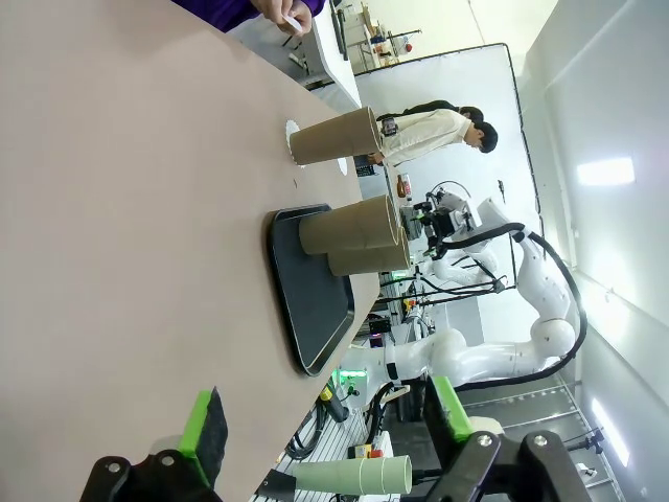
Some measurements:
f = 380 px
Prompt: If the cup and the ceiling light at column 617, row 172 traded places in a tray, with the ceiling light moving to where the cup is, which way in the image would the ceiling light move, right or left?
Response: Left.

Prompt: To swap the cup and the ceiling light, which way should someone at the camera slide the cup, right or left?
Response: Right.

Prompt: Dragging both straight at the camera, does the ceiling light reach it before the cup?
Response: No.

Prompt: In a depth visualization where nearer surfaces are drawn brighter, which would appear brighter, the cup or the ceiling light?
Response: The cup.

